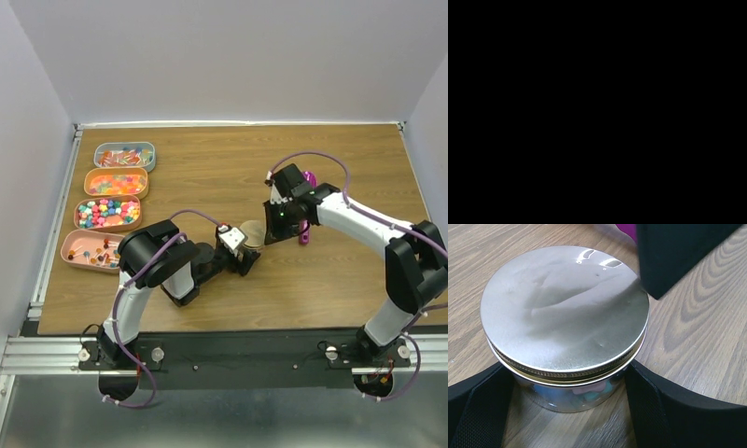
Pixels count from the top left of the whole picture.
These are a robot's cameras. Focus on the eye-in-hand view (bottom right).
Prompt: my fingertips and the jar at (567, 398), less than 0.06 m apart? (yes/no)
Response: yes

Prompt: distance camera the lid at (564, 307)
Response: 0.098 m

